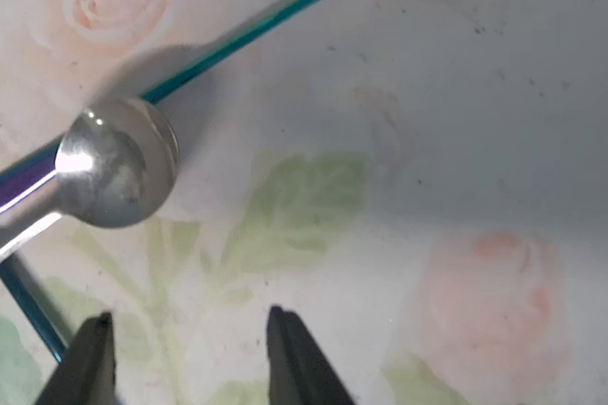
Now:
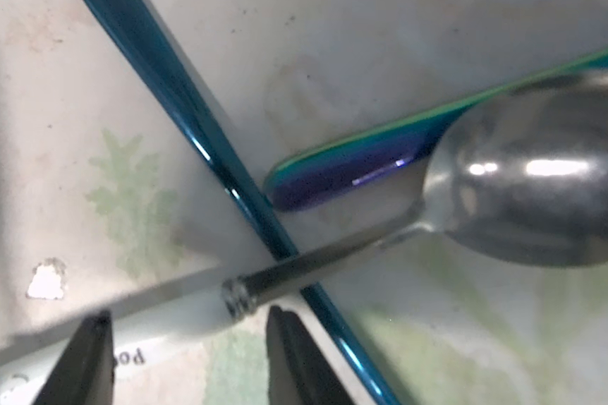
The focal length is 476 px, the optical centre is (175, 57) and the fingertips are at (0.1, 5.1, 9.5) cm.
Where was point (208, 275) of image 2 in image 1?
out of view
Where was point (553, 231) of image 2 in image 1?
[113, 200]
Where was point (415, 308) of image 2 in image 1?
[76, 276]
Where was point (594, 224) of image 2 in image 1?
[127, 194]
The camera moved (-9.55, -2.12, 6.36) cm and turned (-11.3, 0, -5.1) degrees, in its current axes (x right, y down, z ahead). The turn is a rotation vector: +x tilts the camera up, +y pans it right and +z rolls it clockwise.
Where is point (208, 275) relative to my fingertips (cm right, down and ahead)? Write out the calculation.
In image 1: out of view, so can't triangulate
Estimated depth ~ 11.7 cm
Right of the camera ~ 0.8 cm
Down from the camera ~ 5.0 cm
Offset = (right, down, depth) - fingertips = (0.8, 5.0, 11.7) - (0.1, 5.1, 9.5) = (0.7, -0.1, 2.2) cm
Between the fingers? no
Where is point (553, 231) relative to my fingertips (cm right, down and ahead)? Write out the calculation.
In image 1: (113, 200)
Lens distortion: small
Corrected for the turn = (113, 200) rotated by (11.3, 0, 5.1) degrees = (107, 97)
Disparity in x = 107 - 553 = -446 px
Pixels from centre = 107 - 175 = -68 px
Depth = (focal length * move right - pixels from centre * move ahead) / disparity = (476 * (-9.55) - (-68) * 6.36) / (-446) = (-4545.8 - (-432.48)) / (-446) = -4113.32 / (-446) = 9.2 cm
Right of the camera ~ 7.4 cm
Down from the camera ~ 3.1 cm
Offset = (right, down, depth) - fingertips = (7.4, 3.1, 9.2) - (0.1, 5.1, 9.5) = (7.3, -2.0, -0.3) cm
Between the fingers? no
